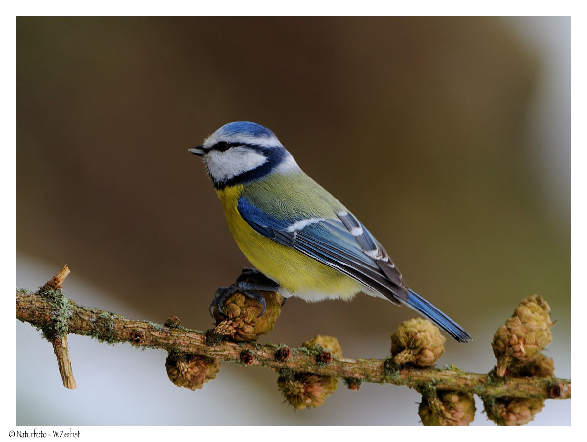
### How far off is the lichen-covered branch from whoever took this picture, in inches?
9.4 inches.

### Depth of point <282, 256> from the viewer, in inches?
11.1 inches.

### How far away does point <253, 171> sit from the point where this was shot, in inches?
12.0 inches.

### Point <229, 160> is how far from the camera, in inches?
11.7 inches.

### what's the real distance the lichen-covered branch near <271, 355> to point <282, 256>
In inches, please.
2.2 inches.

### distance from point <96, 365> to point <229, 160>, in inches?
4.7 inches.

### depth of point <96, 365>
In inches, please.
12.9 inches.

